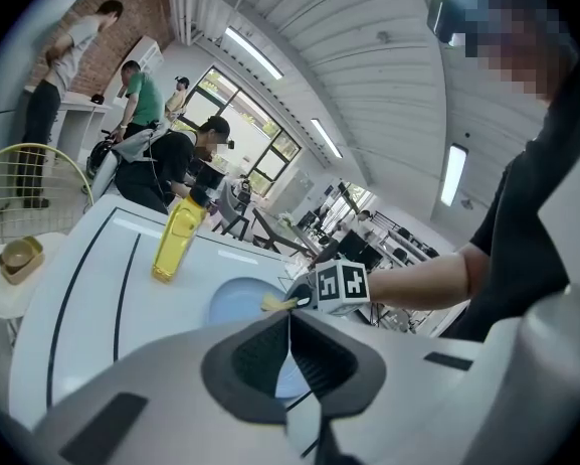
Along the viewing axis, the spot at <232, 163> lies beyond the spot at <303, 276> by 3.56 m.
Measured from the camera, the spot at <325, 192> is 5.03 m away.
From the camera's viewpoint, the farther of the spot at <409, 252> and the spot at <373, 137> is the spot at <409, 252>.
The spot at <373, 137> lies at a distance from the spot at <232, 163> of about 3.49 m.
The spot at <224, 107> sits 3.04 m from the camera.
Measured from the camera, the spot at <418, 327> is 2.29 m away.
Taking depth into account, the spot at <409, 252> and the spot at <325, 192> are 3.18 m apart.
